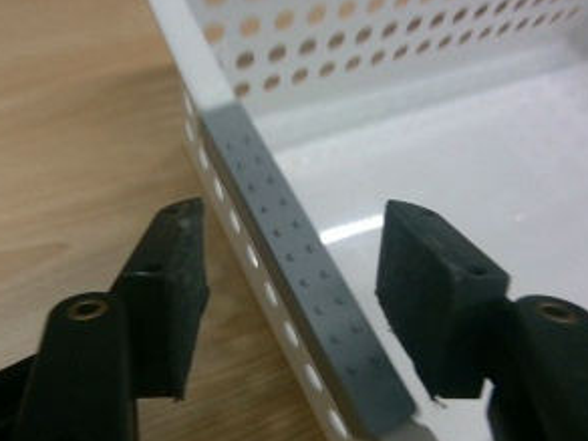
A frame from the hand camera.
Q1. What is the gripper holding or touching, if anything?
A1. It doesn't appear to be holding anything, as its open fingers are on either side of the basket's rim with gaps between.

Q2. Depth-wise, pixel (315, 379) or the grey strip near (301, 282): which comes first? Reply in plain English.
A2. Looks like the grey strip near (301, 282).

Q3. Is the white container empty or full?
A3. The part of it that can be seen looks empty.

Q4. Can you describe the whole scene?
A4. A white plastic basket with rows of round holes in its sides sits on a wood-grain surface. A grey strip with small dots covers part of its near rim. Two black gripper fingers reach in from the bottom of the view, one on each side of that rim.

